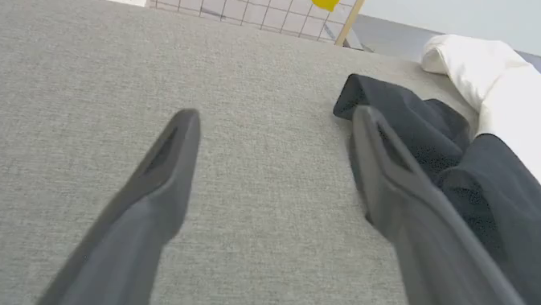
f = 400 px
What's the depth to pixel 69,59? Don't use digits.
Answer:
Twenty-seven centimetres.
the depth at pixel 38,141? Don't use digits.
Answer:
Twenty-two centimetres.
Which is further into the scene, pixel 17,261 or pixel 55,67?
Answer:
Pixel 55,67.
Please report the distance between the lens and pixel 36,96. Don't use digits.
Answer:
Twenty-four centimetres.
